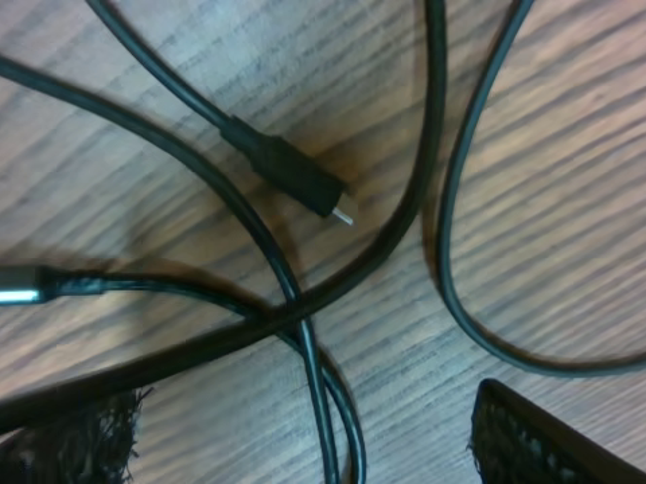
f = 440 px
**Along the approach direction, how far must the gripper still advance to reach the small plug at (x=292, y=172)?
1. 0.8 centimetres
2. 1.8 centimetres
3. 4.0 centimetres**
3. 4.0 centimetres

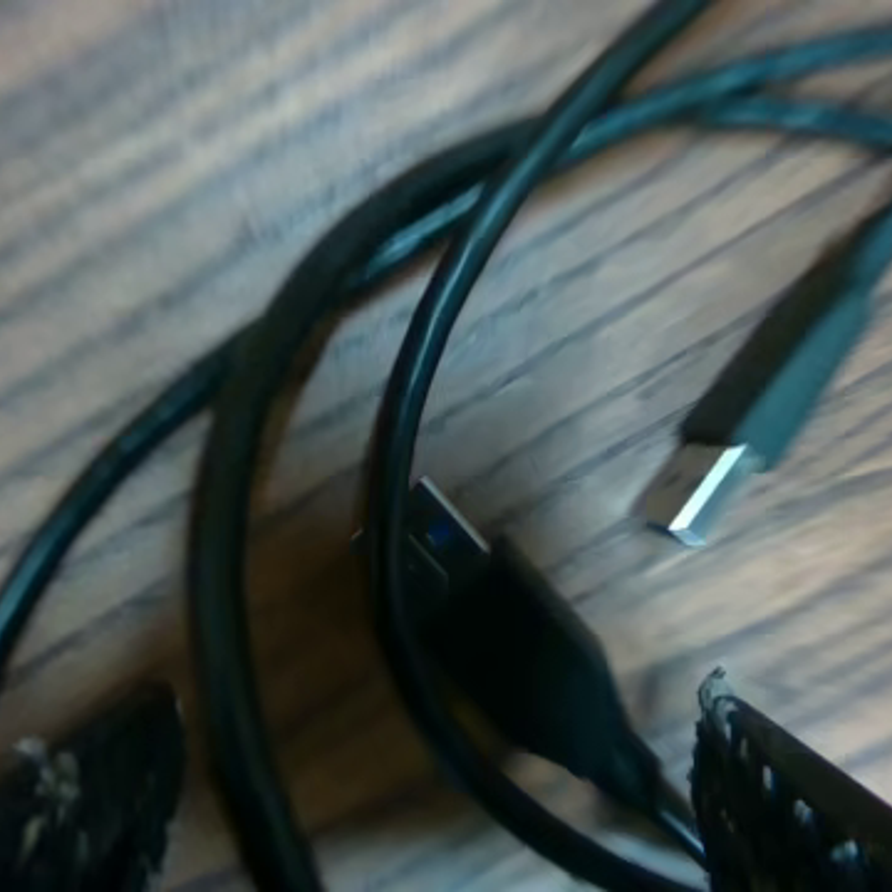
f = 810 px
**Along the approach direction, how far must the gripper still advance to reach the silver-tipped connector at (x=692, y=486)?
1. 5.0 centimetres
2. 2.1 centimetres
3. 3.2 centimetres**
2. 2.1 centimetres

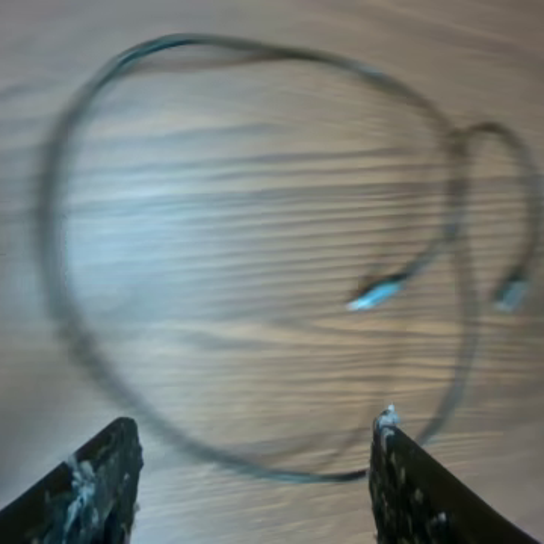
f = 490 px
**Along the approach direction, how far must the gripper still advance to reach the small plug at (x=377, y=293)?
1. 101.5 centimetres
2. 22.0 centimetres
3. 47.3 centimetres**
2. 22.0 centimetres

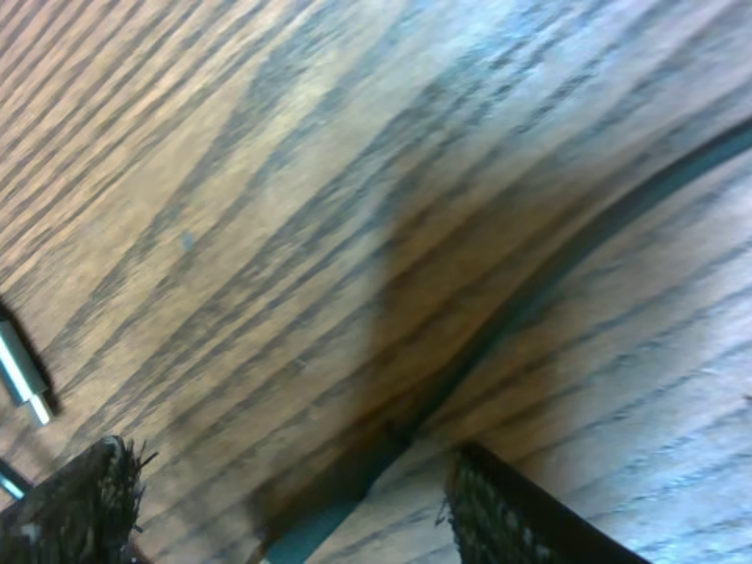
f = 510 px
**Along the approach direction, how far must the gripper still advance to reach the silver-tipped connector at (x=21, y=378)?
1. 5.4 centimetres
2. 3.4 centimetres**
2. 3.4 centimetres

